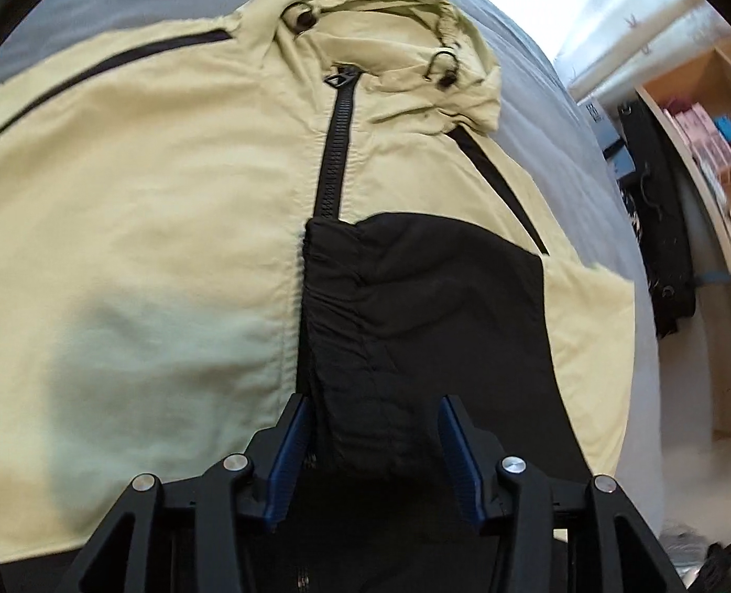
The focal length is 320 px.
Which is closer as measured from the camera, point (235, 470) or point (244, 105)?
point (235, 470)

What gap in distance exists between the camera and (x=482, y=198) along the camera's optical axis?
0.213 m

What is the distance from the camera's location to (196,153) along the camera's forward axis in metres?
0.121

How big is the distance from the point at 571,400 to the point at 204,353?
0.238 m

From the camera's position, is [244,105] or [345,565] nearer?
[345,565]

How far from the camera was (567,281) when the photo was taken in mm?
227

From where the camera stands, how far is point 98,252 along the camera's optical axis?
8.8cm

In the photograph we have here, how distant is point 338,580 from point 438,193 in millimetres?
214

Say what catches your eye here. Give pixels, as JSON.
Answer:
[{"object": "hanging black bag", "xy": [655, 218]}]

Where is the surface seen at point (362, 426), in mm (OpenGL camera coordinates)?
(-1, -50, -117)

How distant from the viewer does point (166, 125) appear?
115mm

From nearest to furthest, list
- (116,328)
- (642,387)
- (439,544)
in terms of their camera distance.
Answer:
(116,328)
(439,544)
(642,387)

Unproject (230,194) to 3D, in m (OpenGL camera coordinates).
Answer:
(-0.057, 0.044, -0.123)

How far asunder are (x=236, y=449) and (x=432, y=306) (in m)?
0.110

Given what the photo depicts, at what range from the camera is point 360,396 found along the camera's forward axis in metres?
0.124

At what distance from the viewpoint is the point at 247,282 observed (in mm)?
120

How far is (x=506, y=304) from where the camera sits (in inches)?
7.27

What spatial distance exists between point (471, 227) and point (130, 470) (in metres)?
0.206
